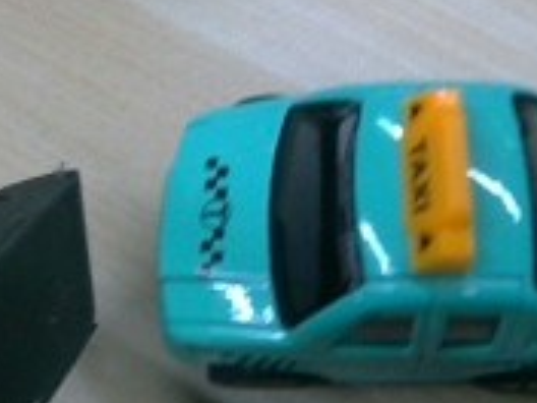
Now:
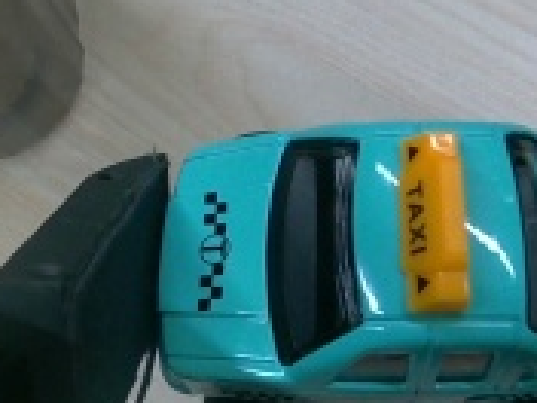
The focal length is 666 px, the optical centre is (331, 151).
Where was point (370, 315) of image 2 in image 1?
moved
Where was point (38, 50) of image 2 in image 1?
out of view
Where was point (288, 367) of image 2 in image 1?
on the gripper
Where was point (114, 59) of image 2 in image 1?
out of view
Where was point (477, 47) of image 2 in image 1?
out of view
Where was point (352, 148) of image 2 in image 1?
on the gripper
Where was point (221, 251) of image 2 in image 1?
moved
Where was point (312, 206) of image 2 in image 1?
on the gripper
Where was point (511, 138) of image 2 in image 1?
on the gripper
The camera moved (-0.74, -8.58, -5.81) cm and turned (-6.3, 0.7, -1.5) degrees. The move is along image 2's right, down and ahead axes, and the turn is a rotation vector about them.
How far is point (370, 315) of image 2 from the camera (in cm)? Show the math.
In image 1: it moved, so can't triangulate
Depth ≈ 6.8 cm
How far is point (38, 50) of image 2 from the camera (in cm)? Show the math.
In image 1: out of view, so can't triangulate
Depth ≈ 18.6 cm
